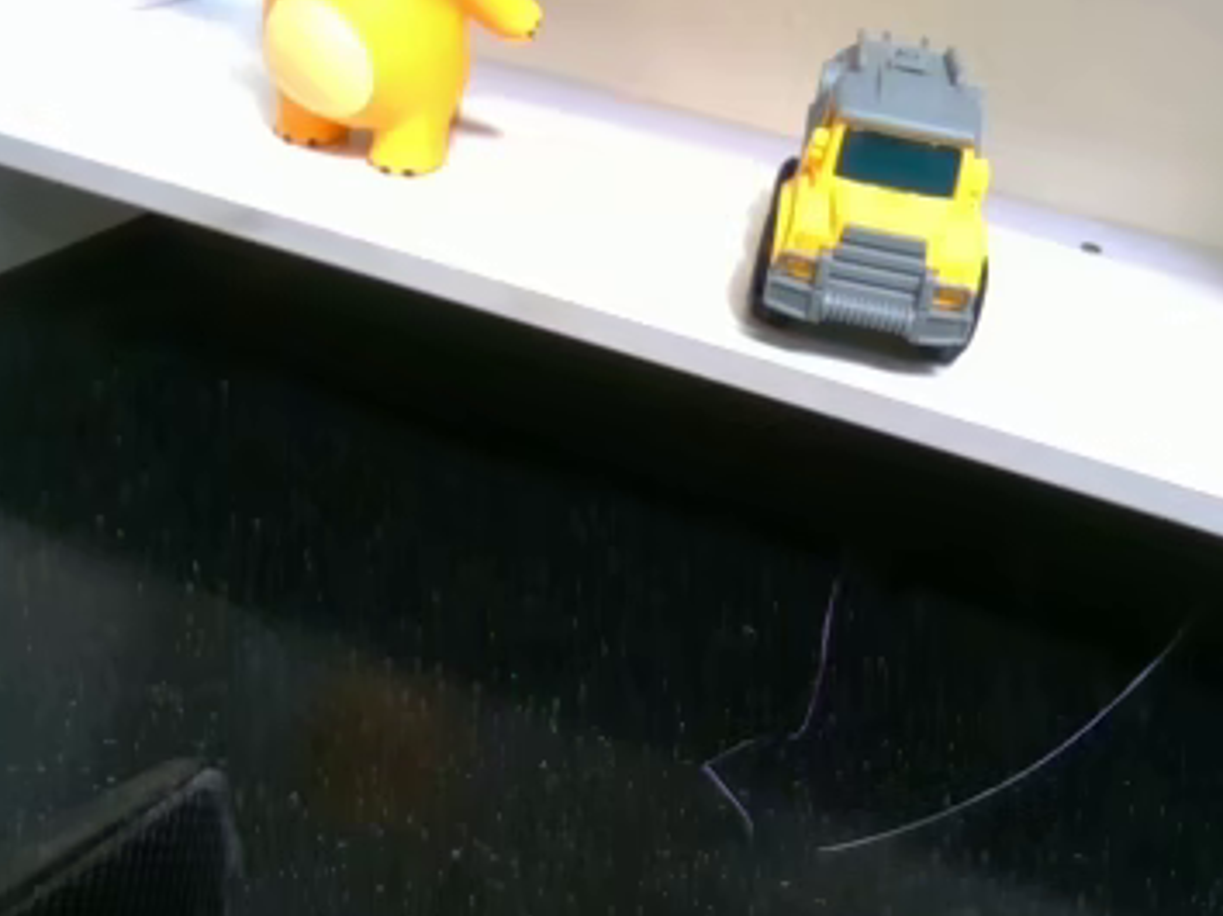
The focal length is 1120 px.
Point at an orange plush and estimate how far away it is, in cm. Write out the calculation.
Position in the image: (381, 22)
Edges: (264, 29), (537, 29)
Size in pixels = 537 - 264 = 273 px
Actual size ≈ 8.6 cm
Depth = focal length × actual size / size in pixels = 1120 × 8.6 / 273 = 35.3 cm
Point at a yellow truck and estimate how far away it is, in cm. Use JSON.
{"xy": [882, 188], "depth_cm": 29.4}
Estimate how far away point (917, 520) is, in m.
0.417
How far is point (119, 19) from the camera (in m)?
0.470
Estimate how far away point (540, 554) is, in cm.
37.0
